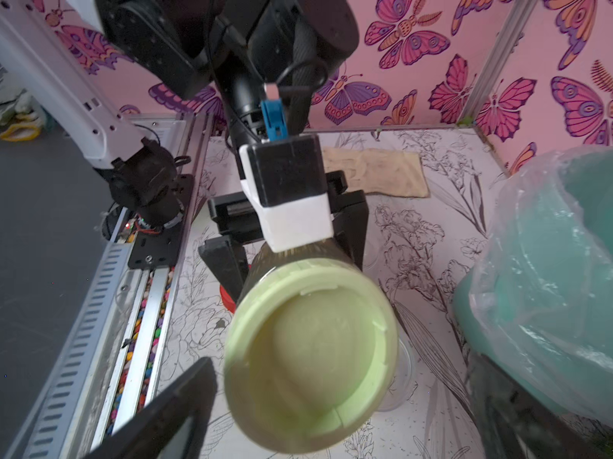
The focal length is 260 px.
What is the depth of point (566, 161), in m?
0.24
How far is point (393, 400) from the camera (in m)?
0.35
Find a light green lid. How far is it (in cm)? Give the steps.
Pixel: (313, 340)
Opposite edges: (225, 353), (396, 358)
Apparent span = √((396 - 225)² + (358 - 353)²) = 171 px
True span ≈ 7.1 cm
Depth = focal length · true span / apparent span = 260 · 7.1 / 171 = 10.8 cm
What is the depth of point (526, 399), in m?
0.07
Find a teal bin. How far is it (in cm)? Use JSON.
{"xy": [586, 295], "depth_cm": 19.6}
